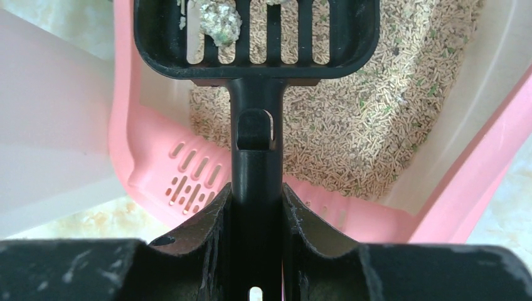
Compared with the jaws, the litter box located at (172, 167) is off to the left.
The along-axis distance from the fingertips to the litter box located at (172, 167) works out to two inches.
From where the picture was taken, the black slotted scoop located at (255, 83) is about four inches away.
